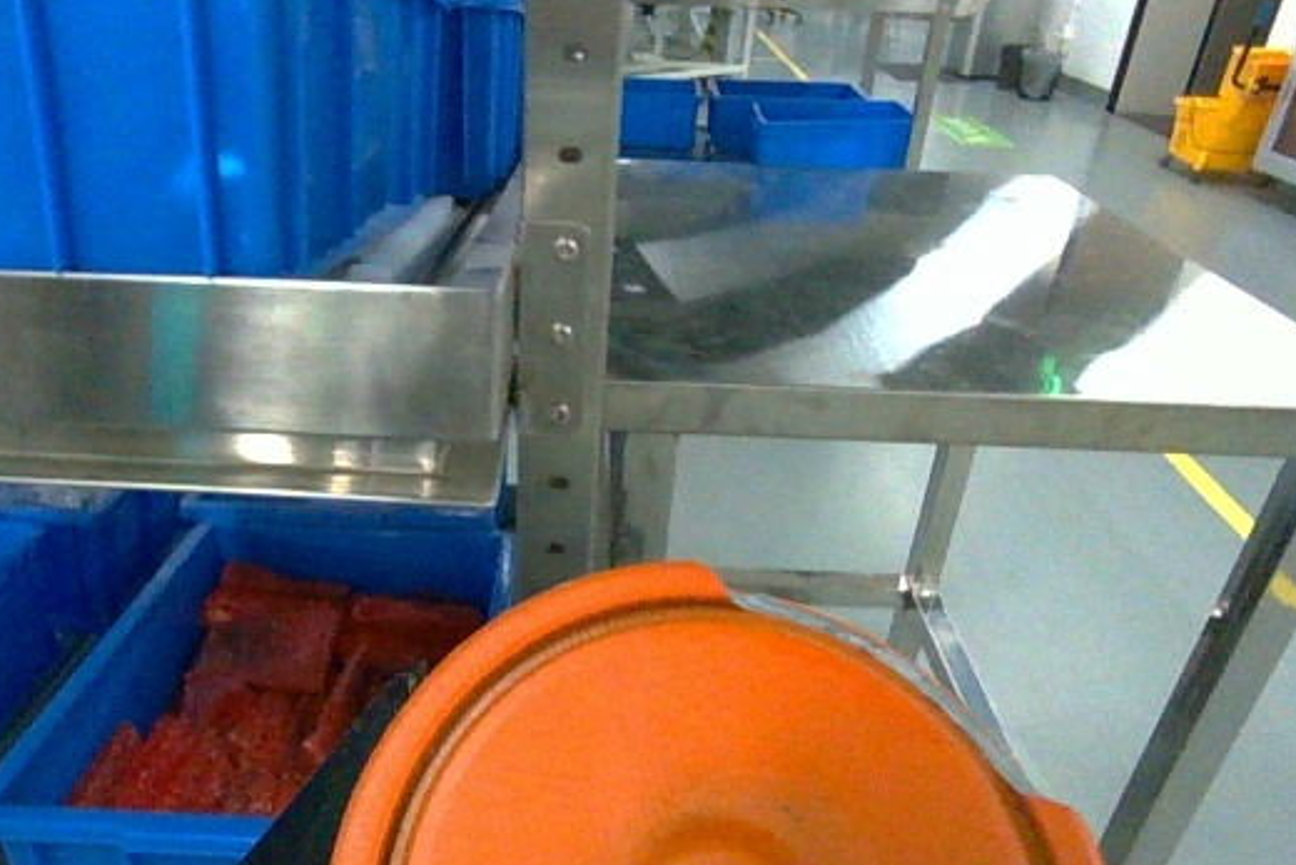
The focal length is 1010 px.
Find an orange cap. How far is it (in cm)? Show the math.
Pixel: (721, 843)
Endpoints: (350, 806), (1067, 806)
Size in the image = 1067 − 350 = 717 px
Real size ≈ 4.9 cm
Distance from the camera = focal length × real size / size in the image = 1010 × 4.9 / 717 = 6.9 cm
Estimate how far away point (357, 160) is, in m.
0.55
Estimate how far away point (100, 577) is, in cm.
115.6
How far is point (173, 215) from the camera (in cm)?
41.8
